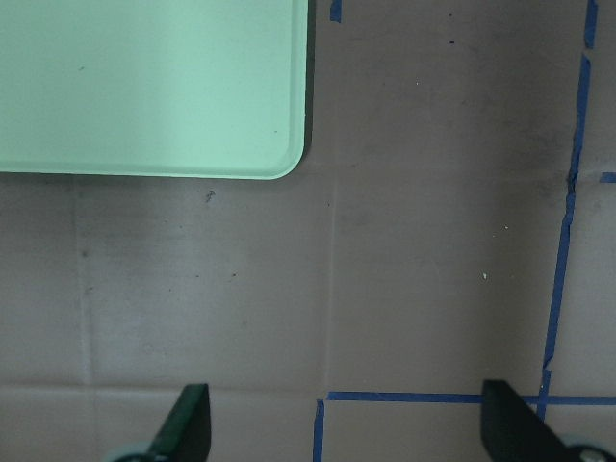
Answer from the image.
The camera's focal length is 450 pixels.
The gripper needs to line up with the mint-green rectangular tray seen at (118, 87); what side-to-side move does that take? Roughly is fine. Tell me briefly.
19cm to the left, more or less.
Could you estimate how far the mint-green rectangular tray seen at (118, 87) is from the camera? Roughly is fine. Answer in a sentence.
It's roughly 42cm from the lens.
From the wrist camera's point of view, how high or low is the mint-green rectangular tray seen at (118, 87) relative to the gripper's aim? Roughly is fine. Tell me briefly.
Target offset 16cm up.
